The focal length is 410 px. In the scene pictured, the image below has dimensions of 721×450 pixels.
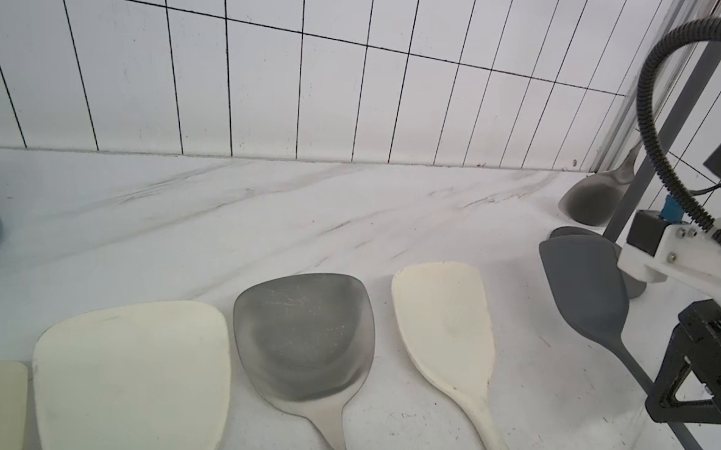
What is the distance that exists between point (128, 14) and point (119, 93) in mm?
75

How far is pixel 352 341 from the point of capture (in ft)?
1.014

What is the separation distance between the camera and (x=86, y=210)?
41.7cm

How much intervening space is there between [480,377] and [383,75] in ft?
1.318

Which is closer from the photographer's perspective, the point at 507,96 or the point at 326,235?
the point at 326,235

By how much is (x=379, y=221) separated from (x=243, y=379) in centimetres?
22.8

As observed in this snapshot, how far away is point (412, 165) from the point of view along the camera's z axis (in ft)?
1.971

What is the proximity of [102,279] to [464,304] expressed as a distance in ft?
0.927

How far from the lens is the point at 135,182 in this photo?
0.460m

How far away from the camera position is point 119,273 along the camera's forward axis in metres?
0.367

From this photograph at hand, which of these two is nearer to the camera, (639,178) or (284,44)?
(639,178)

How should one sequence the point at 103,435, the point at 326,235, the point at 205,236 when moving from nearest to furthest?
1. the point at 103,435
2. the point at 205,236
3. the point at 326,235

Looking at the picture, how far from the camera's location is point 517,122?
0.677 m

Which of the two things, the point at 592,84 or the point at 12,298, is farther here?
the point at 592,84

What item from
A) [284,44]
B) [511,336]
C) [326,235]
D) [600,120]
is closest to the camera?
[511,336]

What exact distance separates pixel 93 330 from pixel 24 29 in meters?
0.326

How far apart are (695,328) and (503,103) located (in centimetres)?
50.6

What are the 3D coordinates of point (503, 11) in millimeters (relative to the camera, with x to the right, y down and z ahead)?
(204, -278, 568)

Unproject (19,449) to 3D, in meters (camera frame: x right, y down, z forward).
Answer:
(-0.162, 0.105, 0.235)

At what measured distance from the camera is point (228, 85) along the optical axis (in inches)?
20.90

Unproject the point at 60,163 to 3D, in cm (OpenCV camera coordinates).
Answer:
(-27.1, -5.0, 46.5)

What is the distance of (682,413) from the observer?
0.235m

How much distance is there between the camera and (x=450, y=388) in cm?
30.5
